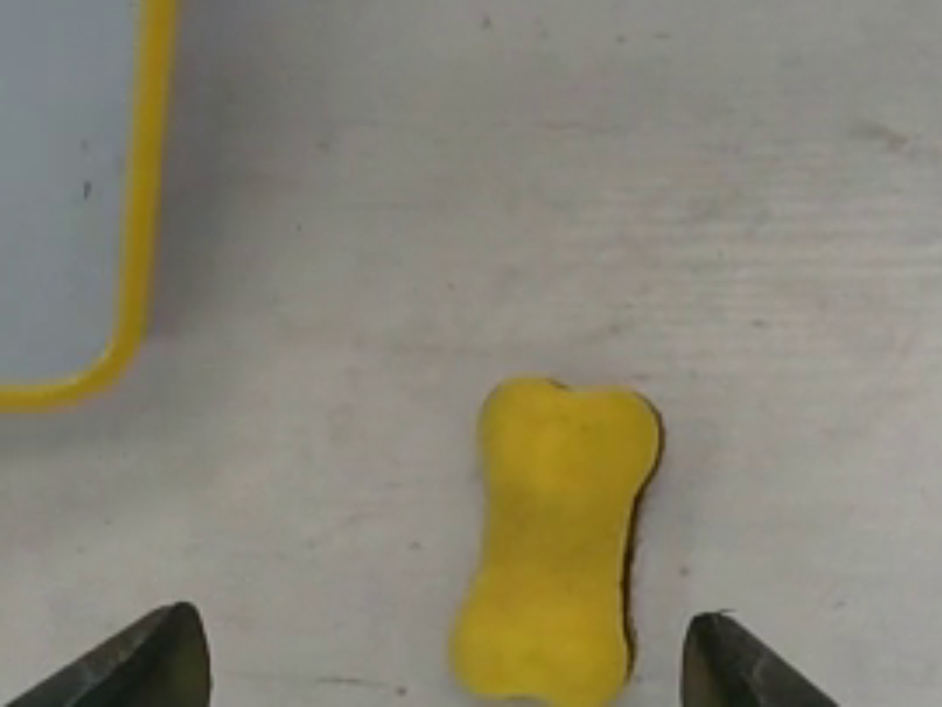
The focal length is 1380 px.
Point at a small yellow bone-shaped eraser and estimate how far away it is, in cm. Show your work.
Pixel: (555, 547)
Edge pixels: (533, 700), (578, 388)
Size in pixels = sqrt((578 - 533)^2 + (700 - 388)^2) = 315 px
Physical size ≈ 7.0 cm
Distance from the camera = focal length * physical size / size in pixels = 1380 * 7.0 / 315 = 30.7 cm
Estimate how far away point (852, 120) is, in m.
0.31
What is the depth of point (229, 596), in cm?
33.9
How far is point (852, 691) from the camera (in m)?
0.31
